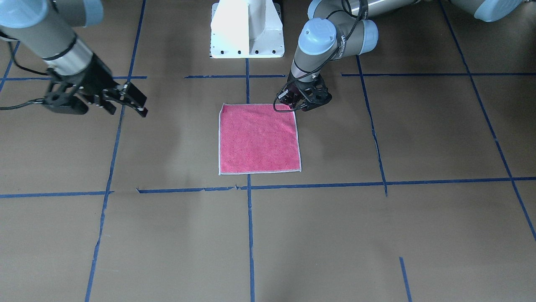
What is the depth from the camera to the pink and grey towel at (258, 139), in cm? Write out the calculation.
Physical span ≈ 24.9 cm
Edge pixels: (218, 139), (299, 139)
Span in pixels = 299 − 218 = 81 px
Focal length ≈ 290 px
Depth = focal length × physical span ÷ span in pixels = 290 × 24.9 ÷ 81 = 89.1 cm
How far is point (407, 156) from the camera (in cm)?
89.3
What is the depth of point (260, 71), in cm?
100.9
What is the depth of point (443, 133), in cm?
93.7
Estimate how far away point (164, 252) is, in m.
0.75
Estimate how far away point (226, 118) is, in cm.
92.3
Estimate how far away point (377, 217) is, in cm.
81.5
